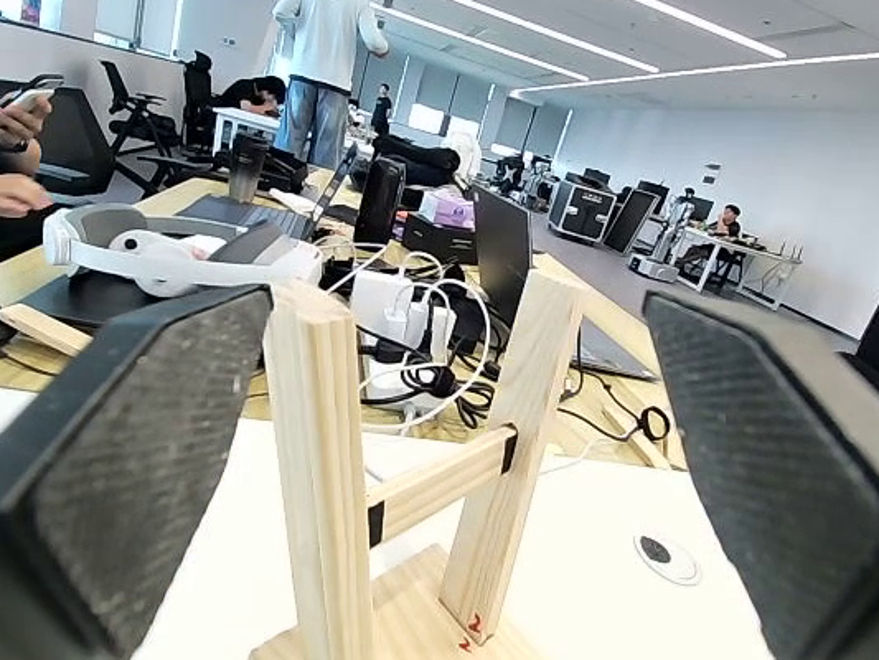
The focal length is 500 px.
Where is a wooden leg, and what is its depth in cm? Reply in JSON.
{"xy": [540, 348], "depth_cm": 27.2}
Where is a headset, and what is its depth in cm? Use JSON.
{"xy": [173, 264], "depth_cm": 54.1}
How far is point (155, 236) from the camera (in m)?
0.628
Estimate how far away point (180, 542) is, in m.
0.070
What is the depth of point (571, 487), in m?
0.498
